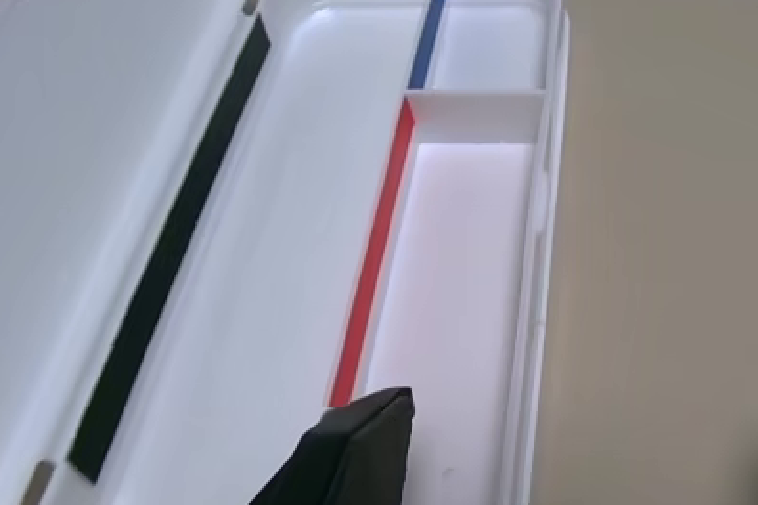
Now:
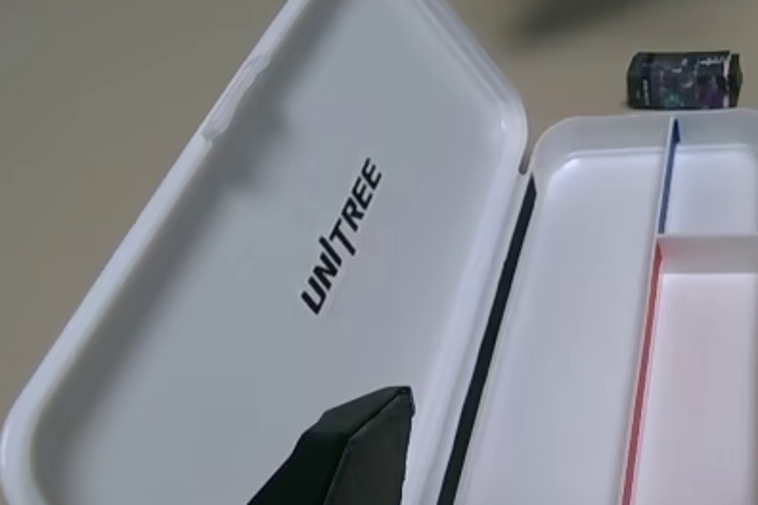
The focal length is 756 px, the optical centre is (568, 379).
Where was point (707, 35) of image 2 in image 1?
out of view
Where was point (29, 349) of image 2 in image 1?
out of view
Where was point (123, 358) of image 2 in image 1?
out of view
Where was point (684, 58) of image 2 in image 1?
out of view
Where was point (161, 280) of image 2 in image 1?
out of view
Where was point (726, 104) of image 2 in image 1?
out of view
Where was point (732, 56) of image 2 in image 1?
out of view
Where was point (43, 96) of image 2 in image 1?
out of view
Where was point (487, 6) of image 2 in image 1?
out of view
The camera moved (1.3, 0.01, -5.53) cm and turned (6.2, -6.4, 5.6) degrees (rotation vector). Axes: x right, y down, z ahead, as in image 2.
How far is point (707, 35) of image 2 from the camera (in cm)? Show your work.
Match in image 1: out of view, so can't triangulate
Depth ≈ 32.4 cm
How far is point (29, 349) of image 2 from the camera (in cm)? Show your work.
Match in image 1: out of view, so can't triangulate
Depth ≈ 26.9 cm
